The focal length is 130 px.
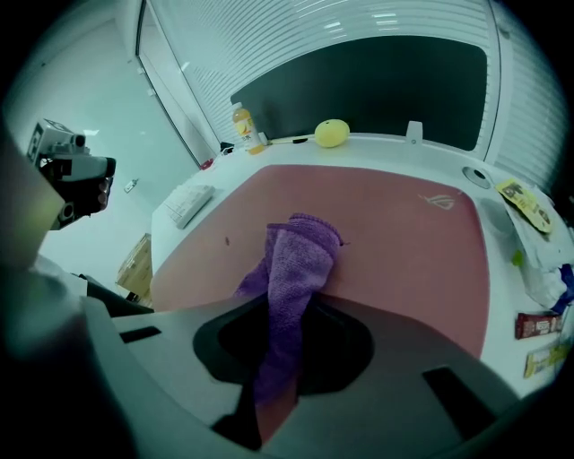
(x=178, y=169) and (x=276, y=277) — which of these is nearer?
(x=276, y=277)

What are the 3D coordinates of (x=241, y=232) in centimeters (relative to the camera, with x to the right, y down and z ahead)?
(-6.8, 0.8, 19.8)

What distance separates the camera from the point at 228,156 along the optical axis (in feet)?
2.111

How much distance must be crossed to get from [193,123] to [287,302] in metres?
2.157

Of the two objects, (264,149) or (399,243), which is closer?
(399,243)

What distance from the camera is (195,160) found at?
1.362 m

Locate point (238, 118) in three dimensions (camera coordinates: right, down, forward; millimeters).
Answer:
(-168, -372, 380)

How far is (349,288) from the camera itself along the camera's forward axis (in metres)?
0.106

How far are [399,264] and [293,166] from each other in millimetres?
273

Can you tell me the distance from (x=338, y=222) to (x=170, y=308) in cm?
26.1

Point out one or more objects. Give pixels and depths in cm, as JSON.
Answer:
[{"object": "purple cloth", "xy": [300, 255], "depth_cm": 9.1}]

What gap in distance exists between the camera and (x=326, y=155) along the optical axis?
11.32 inches

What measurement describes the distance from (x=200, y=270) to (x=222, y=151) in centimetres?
74.8

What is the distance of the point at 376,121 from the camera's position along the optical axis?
24.9 centimetres

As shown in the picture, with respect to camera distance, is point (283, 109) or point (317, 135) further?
point (283, 109)

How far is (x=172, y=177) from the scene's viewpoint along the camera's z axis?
124.2cm

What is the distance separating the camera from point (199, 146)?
4.541 feet

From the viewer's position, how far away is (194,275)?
0.564 ft
